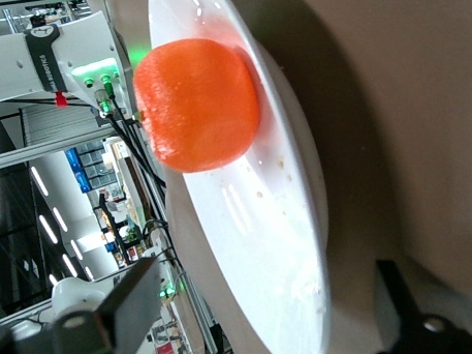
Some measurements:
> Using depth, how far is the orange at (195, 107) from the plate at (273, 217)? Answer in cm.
8.3 cm
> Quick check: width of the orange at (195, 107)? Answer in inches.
2.4 in
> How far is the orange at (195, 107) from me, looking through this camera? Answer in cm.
18.9 cm
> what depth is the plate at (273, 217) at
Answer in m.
0.231 m
